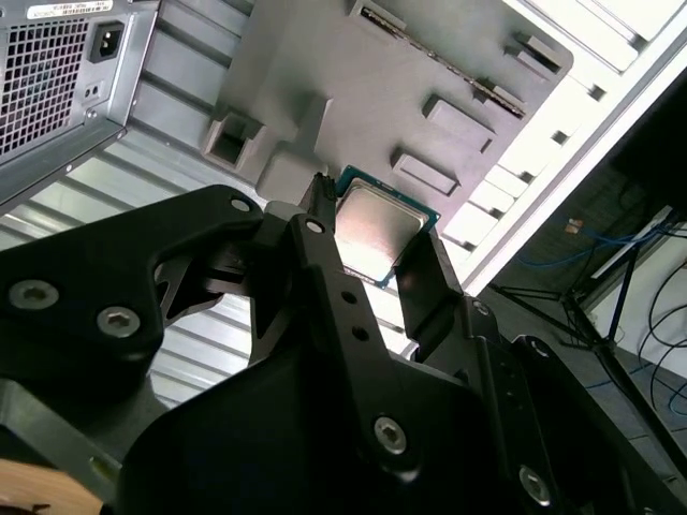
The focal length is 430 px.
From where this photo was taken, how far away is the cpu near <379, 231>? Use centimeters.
It's 15.3cm away.
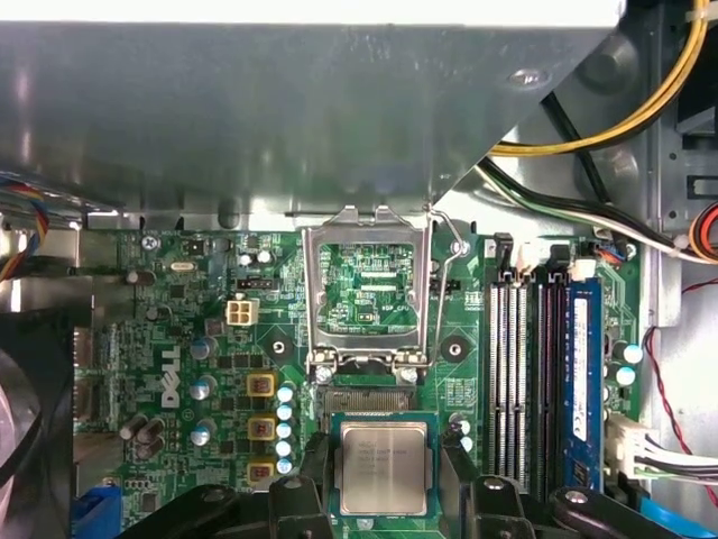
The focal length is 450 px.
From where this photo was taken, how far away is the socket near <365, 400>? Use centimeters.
It's 18.6cm away.
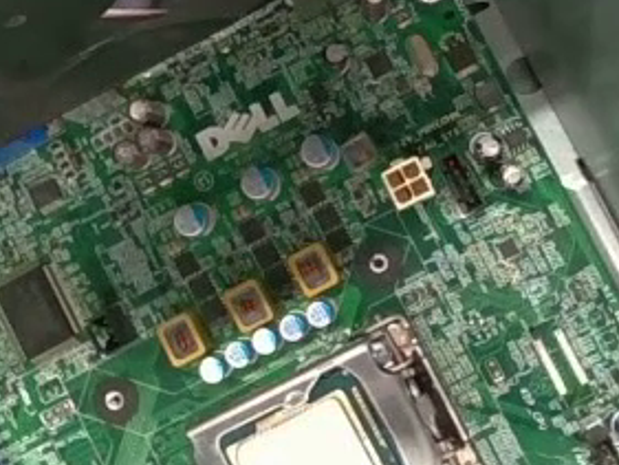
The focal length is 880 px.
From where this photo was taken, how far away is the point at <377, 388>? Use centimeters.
It's 21.4cm away.
